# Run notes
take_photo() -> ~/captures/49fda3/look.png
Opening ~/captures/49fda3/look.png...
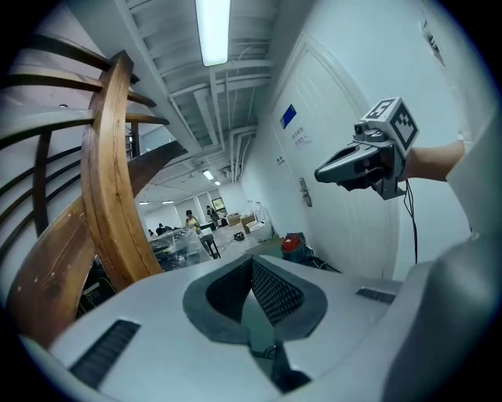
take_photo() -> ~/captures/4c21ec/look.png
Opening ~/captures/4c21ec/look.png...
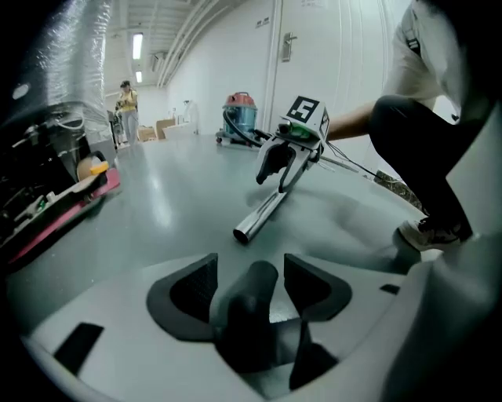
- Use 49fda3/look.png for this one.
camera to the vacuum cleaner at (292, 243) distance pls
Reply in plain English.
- The depth is 146 cm.
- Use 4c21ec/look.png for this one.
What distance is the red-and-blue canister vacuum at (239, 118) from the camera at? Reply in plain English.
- Around 90 cm.
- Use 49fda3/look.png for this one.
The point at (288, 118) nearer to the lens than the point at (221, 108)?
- Yes
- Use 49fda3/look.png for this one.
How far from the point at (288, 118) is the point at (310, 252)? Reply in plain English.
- 182 cm
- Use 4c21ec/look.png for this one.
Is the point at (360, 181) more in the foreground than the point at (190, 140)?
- Yes
